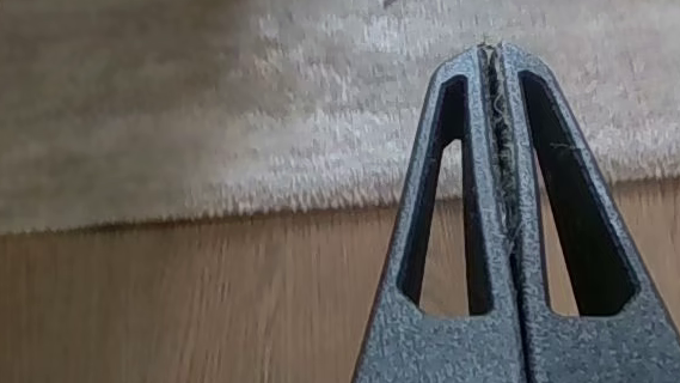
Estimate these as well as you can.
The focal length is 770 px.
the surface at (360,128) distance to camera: 80 cm
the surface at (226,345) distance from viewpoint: 75 cm
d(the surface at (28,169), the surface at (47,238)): 8 cm
